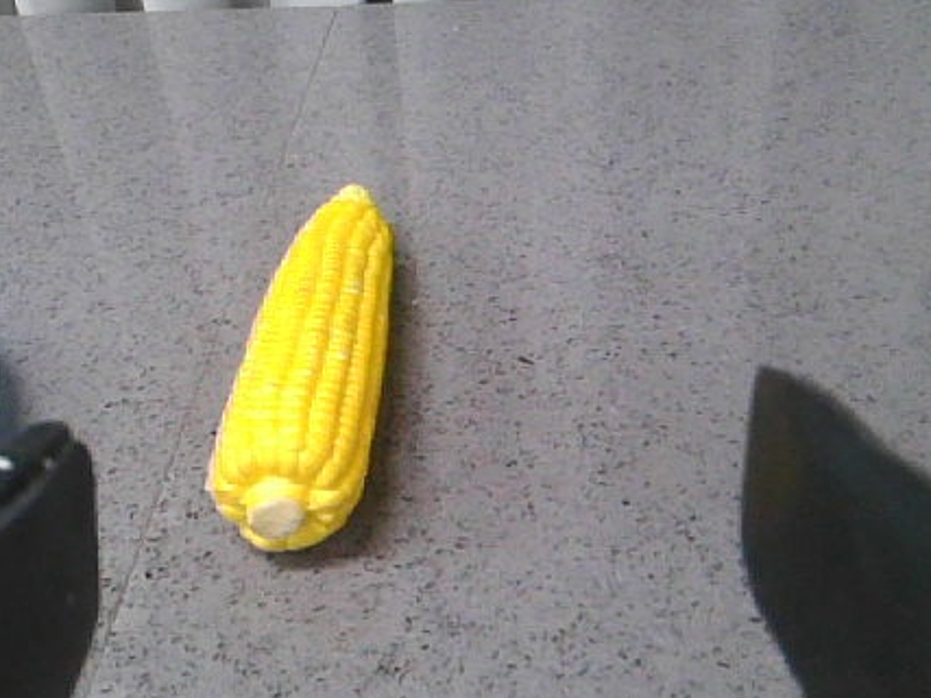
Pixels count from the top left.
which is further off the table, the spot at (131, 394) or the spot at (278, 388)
The spot at (278, 388)
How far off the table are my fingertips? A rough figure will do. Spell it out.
One hundred eighty-one millimetres
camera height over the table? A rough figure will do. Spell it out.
Two hundred seventy millimetres
